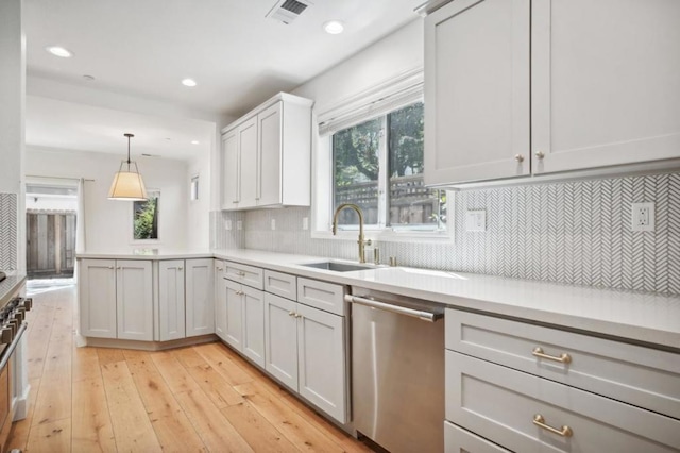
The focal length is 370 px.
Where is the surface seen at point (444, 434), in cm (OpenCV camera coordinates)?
(40, 80, 141)

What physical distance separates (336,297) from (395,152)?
1.22 metres

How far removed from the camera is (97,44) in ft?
8.80

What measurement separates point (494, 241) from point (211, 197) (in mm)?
3440

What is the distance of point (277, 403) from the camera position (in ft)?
7.65

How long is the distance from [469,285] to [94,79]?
11.9 ft

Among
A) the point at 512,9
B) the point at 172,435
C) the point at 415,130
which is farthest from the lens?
the point at 415,130

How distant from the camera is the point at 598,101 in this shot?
1.24 metres

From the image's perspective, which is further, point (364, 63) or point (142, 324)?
point (142, 324)

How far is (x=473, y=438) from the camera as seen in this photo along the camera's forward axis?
4.32 feet

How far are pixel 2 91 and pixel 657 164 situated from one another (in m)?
3.19

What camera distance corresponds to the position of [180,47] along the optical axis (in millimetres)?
2719

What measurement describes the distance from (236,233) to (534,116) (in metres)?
3.69

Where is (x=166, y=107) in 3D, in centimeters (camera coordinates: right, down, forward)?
(-185, -126, 391)

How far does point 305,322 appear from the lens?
2.18 metres

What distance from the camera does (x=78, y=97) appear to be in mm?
3463

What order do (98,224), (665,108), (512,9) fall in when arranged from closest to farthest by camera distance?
(665,108)
(512,9)
(98,224)

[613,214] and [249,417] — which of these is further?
[249,417]

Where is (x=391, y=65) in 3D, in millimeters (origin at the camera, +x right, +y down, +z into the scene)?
(351, -1097, 2502)

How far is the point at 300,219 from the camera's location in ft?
11.4

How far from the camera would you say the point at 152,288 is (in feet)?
11.0

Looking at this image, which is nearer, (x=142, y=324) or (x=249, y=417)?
(x=249, y=417)

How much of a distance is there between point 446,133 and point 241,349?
7.62ft
